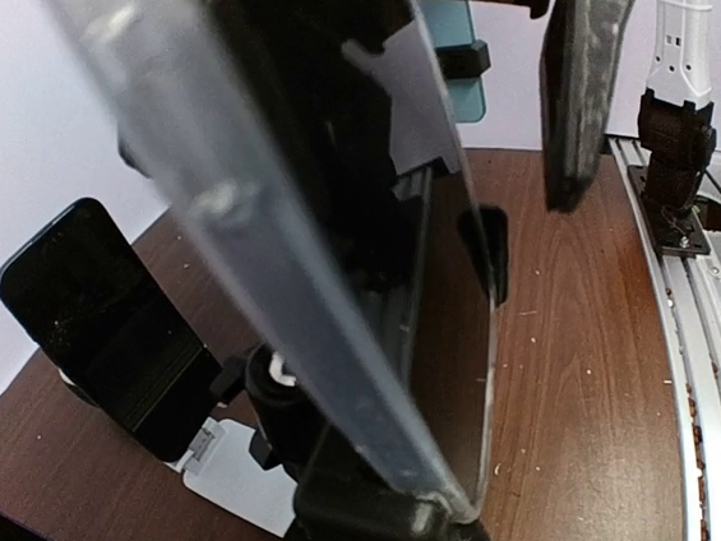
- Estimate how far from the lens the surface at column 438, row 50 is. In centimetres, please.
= 31.3
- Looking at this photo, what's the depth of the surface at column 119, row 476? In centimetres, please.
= 29.8
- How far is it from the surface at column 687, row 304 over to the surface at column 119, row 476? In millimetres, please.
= 536
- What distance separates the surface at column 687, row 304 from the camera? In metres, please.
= 0.323
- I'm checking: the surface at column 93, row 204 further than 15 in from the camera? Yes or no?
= No
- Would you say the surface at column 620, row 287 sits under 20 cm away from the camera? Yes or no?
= No
